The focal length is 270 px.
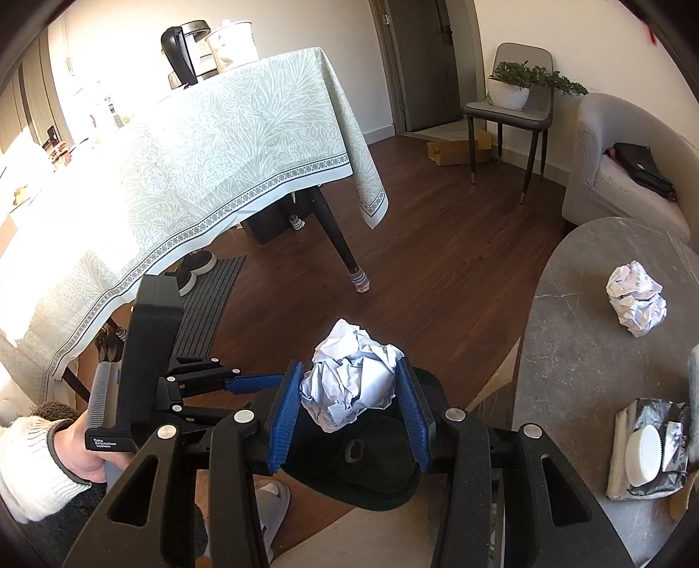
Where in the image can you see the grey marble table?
[581,358]

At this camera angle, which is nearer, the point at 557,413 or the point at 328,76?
the point at 557,413

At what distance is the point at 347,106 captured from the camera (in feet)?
1.432

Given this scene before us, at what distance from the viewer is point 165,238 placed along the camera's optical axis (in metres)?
0.411

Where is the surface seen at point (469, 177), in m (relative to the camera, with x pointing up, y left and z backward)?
(0.660, -0.681, -1.296)

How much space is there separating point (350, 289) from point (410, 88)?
1977 mm

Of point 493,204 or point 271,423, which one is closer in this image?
point 271,423

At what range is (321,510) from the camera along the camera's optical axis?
1.549ft

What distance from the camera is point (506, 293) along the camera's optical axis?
762mm

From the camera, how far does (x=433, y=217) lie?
109.8 centimetres

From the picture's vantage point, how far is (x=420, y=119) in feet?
6.502

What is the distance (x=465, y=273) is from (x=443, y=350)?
30.7cm

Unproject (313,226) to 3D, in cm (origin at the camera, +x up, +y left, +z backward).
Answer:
(32.0, 16.8, -122.8)

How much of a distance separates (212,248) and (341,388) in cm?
144.1

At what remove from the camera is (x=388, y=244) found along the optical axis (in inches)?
40.64

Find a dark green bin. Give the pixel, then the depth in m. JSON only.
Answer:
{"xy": [385, 489], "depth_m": 0.477}

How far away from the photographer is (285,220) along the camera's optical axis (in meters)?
1.206

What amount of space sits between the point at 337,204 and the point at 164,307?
129.9cm

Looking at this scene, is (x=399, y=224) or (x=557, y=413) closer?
(x=557, y=413)
